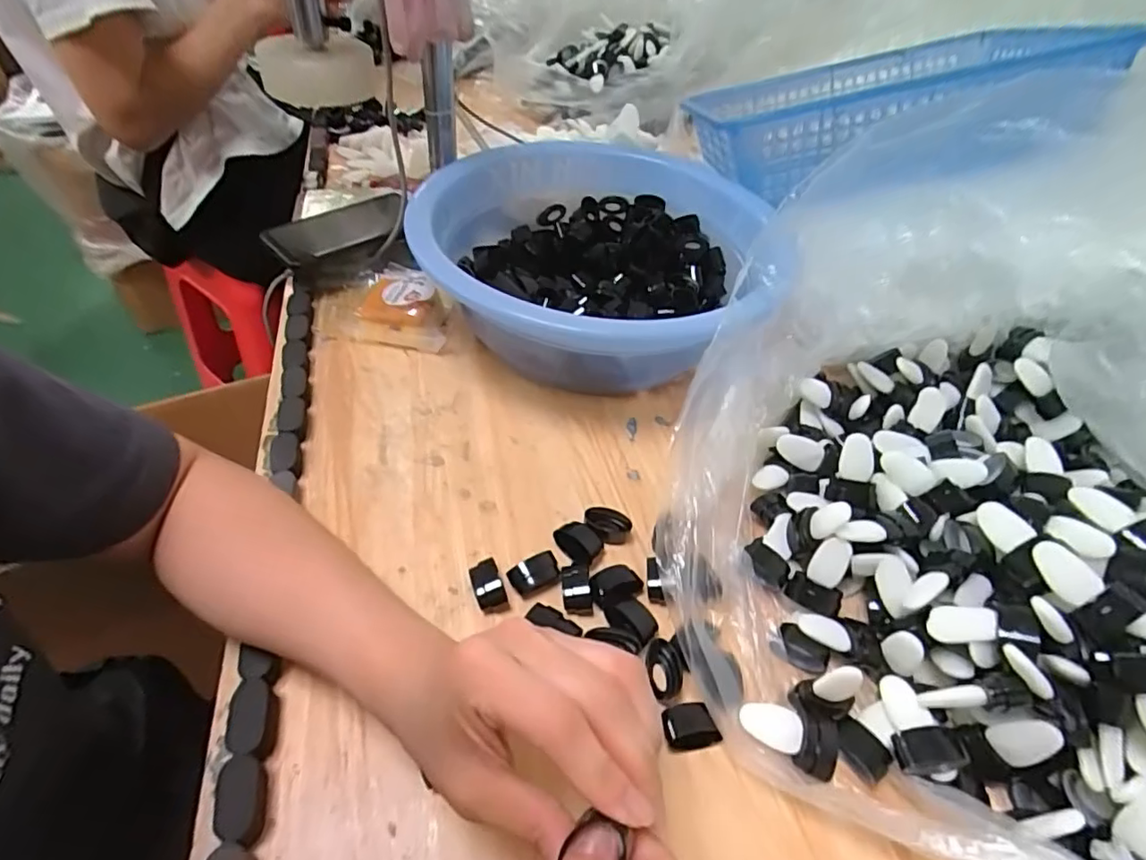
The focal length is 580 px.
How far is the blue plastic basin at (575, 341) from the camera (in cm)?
55.6
